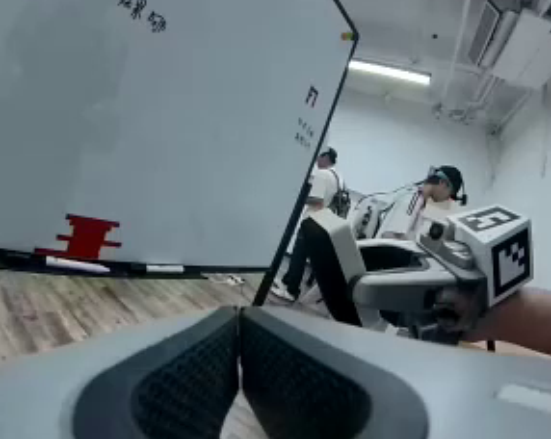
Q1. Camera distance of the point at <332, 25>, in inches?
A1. Approx. 32.5 in

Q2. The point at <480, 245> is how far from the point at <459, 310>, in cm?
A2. Approx. 6.3 cm

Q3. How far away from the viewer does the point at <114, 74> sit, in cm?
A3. Approx. 41.0 cm

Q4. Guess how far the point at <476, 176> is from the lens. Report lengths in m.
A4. Approx. 4.145 m

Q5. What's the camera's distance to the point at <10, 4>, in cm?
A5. Approx. 24.0 cm

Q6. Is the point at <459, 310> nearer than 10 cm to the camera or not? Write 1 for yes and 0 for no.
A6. 0

